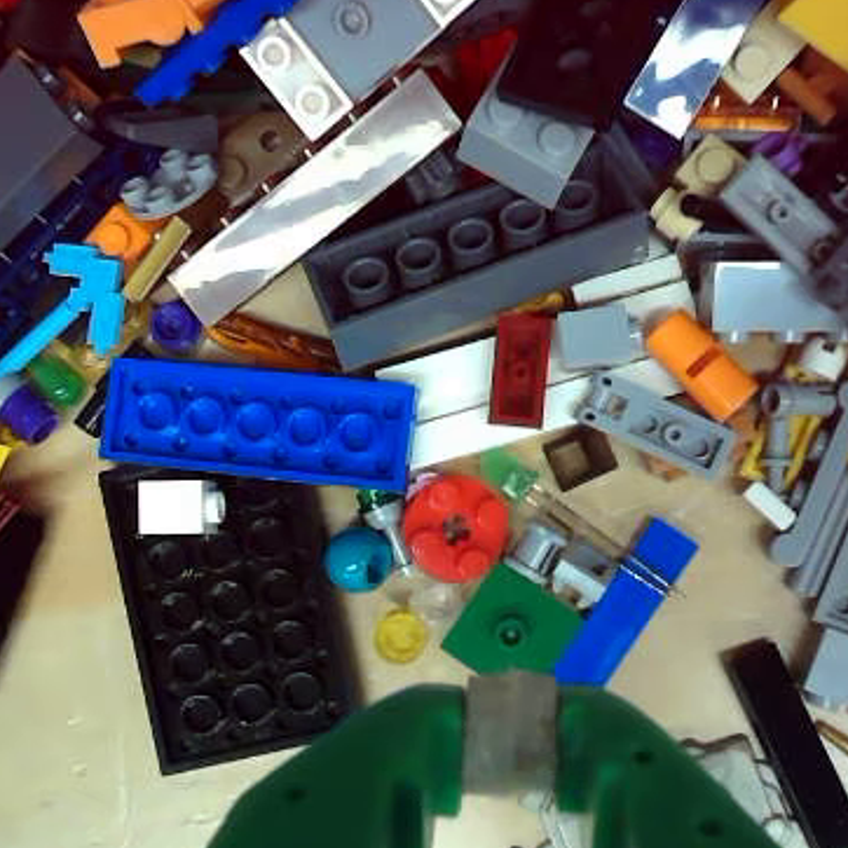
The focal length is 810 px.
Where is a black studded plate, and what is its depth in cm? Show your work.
Pixel: (235, 619)
Endpoints: (129, 623), (326, 582)
Size in the image = √((326 − 129)² + (623 − 582)²) = 201 px
Physical size ≈ 4.6 cm
Depth = focal length × physical size / size in the image = 810 × 4.6 / 201 = 18.5 cm
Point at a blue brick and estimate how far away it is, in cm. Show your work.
Pixel: (176, 413)
Endpoints: (107, 407), (408, 437)
Size in the image = √((408 − 107)² + (437 − 407)²) = 302 px
Physical size ≈ 6.8 cm
Depth = focal length × physical size / size in the image = 810 × 6.8 / 302 = 18.2 cm
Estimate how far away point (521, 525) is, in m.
0.174
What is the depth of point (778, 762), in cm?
15.7
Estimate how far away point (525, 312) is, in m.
0.172
